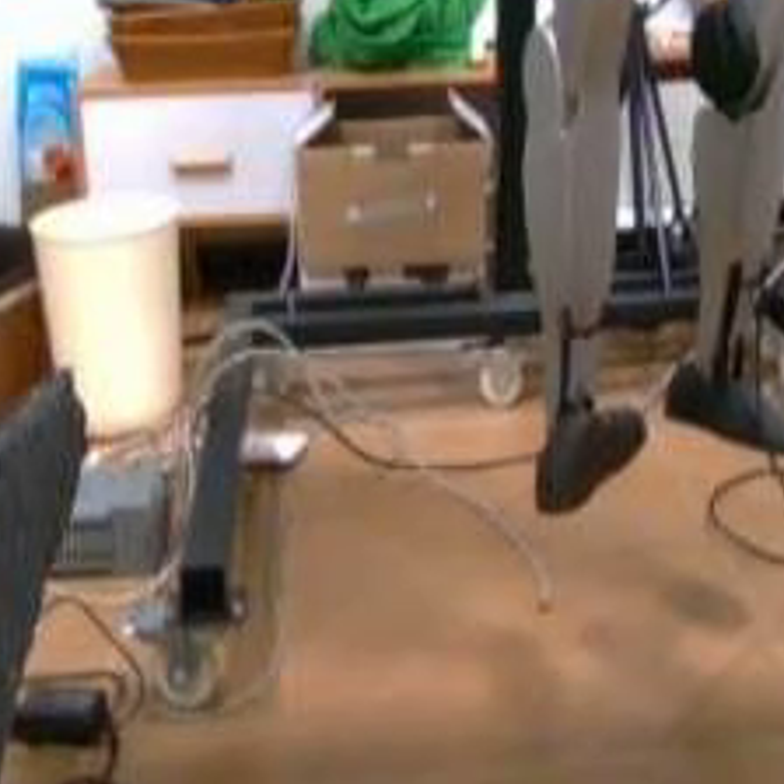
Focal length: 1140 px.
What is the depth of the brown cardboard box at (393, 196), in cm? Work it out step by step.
Actual size: about 35.3 cm
Edges: (299, 196), (488, 196)
Apparent size = 488 - 299 = 189 px
Depth = focal length * actual size / apparent size = 1140 * 35.3 / 189 = 212.9 cm
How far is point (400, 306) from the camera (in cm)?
200.1
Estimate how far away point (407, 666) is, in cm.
134.3
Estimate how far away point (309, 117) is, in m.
2.265
